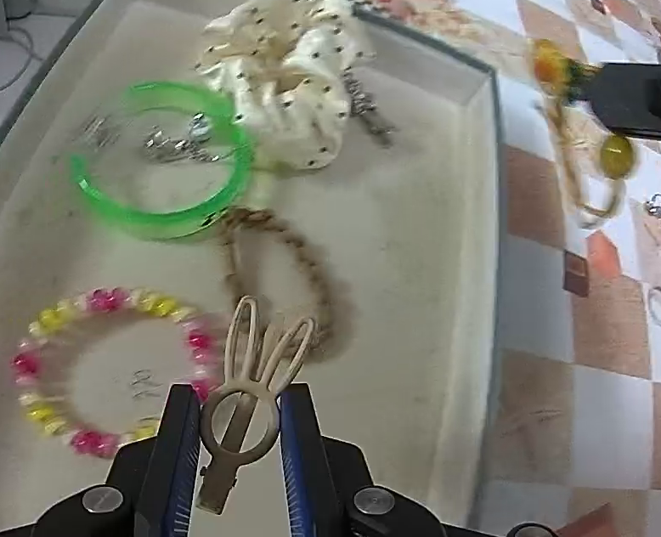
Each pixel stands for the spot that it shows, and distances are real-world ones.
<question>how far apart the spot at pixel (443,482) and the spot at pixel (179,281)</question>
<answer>Roughly 13 centimetres in a straight line.</answer>
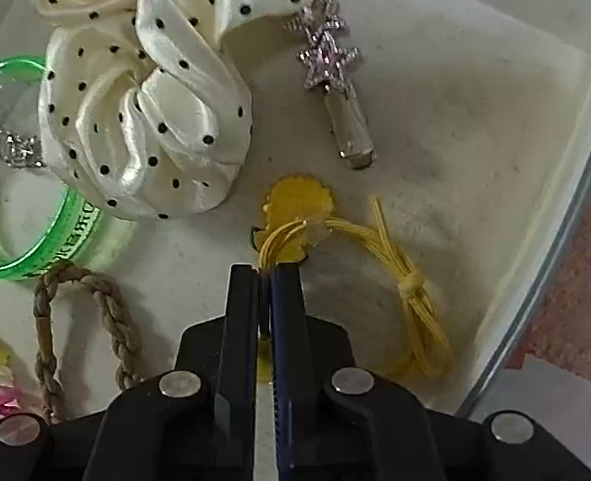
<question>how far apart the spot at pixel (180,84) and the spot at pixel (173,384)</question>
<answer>Roughly 7 centimetres in a straight line.</answer>
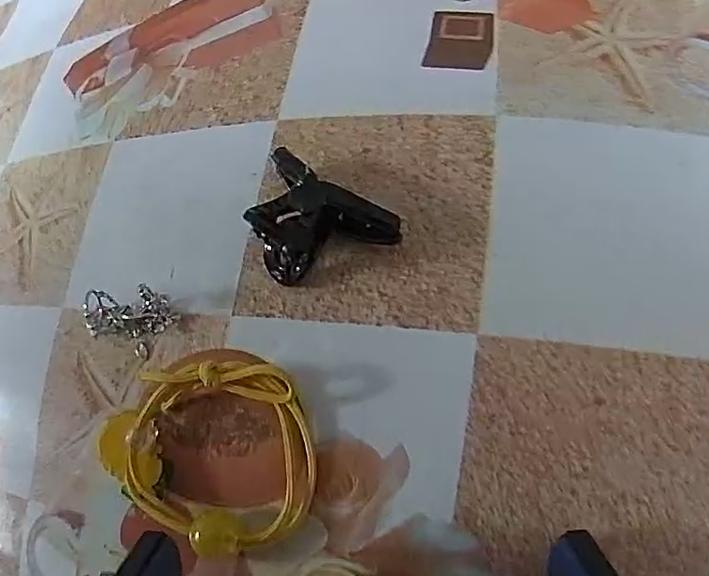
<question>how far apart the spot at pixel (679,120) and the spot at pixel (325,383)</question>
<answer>Roughly 12 centimetres in a straight line.</answer>
